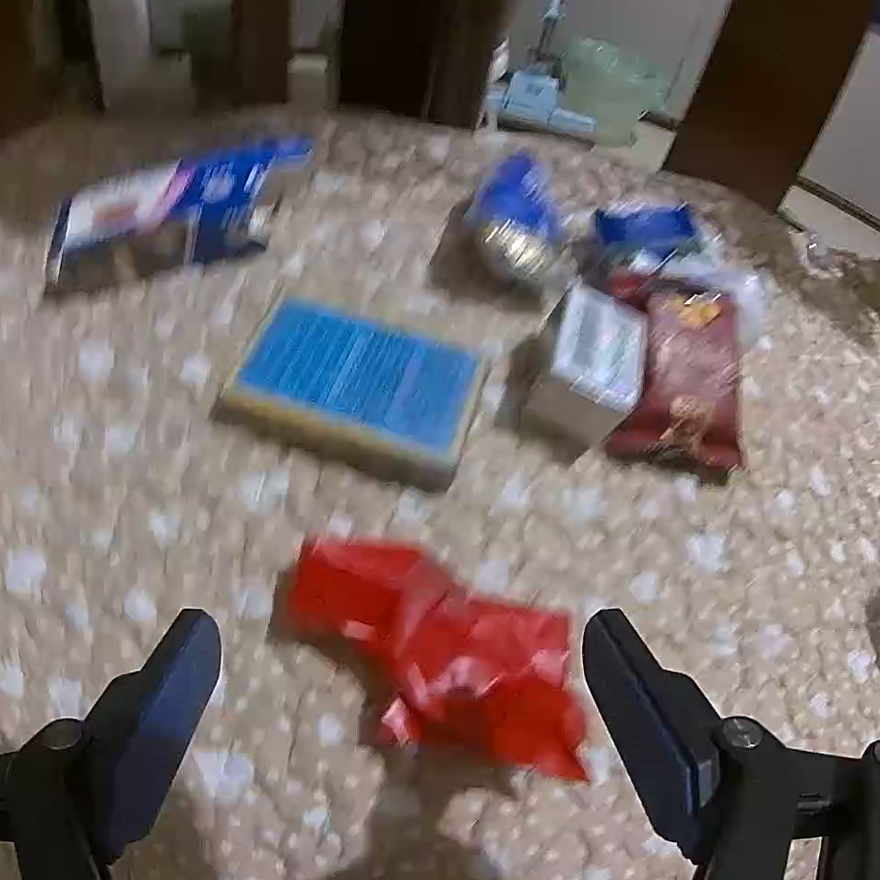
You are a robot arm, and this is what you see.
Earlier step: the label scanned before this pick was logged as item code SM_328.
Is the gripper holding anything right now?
No, its jaws are open and nothing is held between them.

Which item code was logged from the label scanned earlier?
SM_328

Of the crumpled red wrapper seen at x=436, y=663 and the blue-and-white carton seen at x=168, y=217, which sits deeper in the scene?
That would be the blue-and-white carton.

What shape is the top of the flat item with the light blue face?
Rectangular

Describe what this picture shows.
A gripper is above a speckled beige surface scattered with wrappers, packets and small boxes, including a crumpled red wrapper near its jaws.

